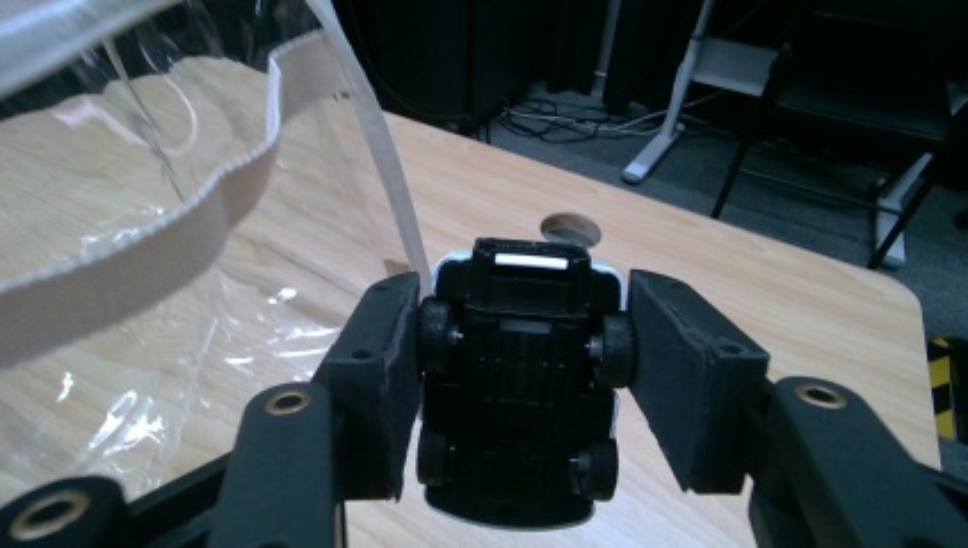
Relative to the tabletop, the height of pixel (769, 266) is 0.0cm.
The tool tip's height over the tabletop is 16.2cm.
